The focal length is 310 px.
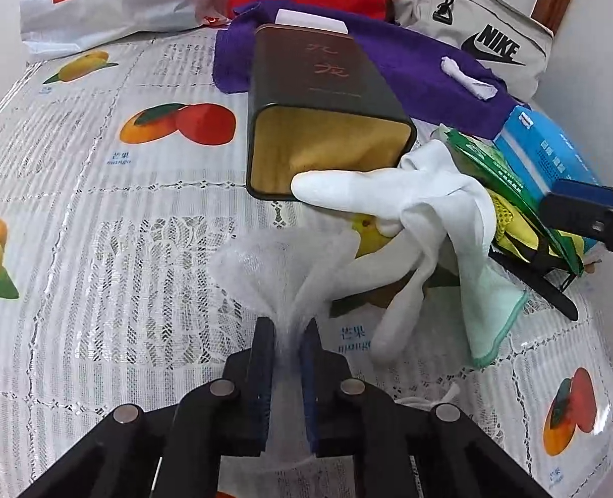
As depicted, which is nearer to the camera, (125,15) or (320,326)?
(320,326)

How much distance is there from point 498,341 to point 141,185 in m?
0.212

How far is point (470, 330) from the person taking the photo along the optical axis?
13.6 cm

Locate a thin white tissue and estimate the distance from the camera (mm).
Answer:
[274, 266], 134 mm

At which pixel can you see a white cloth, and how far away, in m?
(410, 200), 0.140 m

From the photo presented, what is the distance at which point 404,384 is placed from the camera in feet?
0.417

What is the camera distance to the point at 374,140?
0.141 metres

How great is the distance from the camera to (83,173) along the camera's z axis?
153 millimetres

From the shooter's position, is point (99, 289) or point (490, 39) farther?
point (490, 39)

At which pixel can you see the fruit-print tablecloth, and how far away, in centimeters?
[87,200], 14.4 centimeters

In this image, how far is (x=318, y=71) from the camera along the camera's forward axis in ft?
0.462

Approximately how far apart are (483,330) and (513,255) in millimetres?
76

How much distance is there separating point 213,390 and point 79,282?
3.84 inches

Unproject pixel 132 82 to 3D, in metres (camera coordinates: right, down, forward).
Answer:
(-0.151, -0.149, 0.214)

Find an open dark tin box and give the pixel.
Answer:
[319, 110]

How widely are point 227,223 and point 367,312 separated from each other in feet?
0.271

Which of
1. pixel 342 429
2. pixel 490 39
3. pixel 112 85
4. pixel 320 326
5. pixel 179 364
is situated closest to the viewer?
pixel 342 429

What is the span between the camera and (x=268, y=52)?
148 mm

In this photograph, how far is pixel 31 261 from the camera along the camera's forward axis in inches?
4.57

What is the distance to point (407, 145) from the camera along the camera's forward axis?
0.145m

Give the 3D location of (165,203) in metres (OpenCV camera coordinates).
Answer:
(-0.076, -0.025, 0.154)
